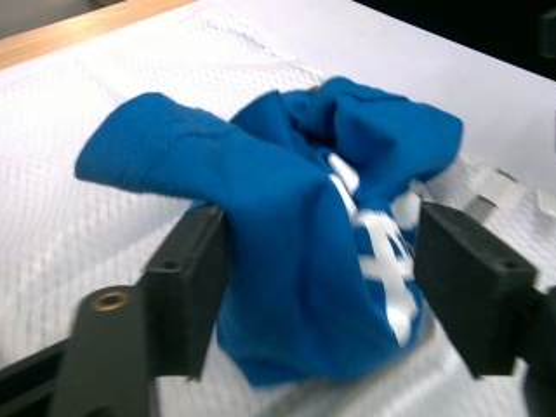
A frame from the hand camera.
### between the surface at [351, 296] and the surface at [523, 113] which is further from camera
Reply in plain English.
Of the surface at [351, 296] and the surface at [523, 113], the more distant from the viewpoint is the surface at [523, 113].

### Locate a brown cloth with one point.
I can't answer that: there isn't a brown cloth in the photo.

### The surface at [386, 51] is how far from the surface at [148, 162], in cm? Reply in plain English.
distance from the surface at [148, 162] to the surface at [386, 51] is roughly 30.9 cm

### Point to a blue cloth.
[297, 174]

